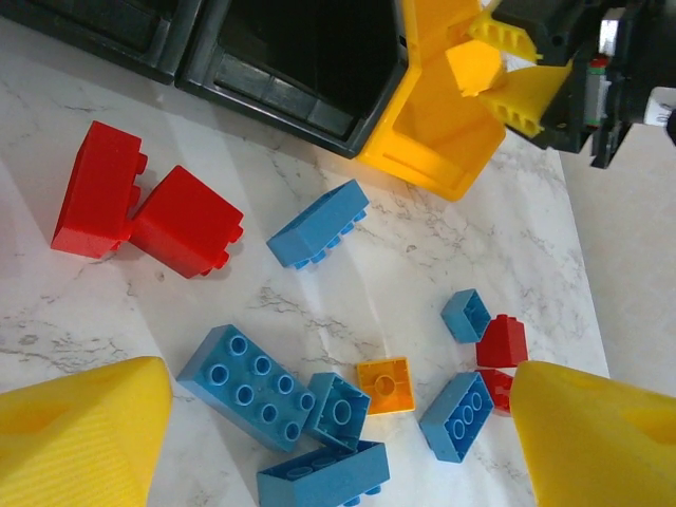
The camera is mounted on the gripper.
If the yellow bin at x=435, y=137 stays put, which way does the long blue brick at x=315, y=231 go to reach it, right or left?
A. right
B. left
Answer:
A. right
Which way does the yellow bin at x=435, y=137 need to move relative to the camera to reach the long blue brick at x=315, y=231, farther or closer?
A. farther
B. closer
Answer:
B. closer
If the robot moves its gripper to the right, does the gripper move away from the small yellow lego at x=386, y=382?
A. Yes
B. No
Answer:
B. No
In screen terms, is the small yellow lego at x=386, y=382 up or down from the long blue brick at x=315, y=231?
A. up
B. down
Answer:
B. down
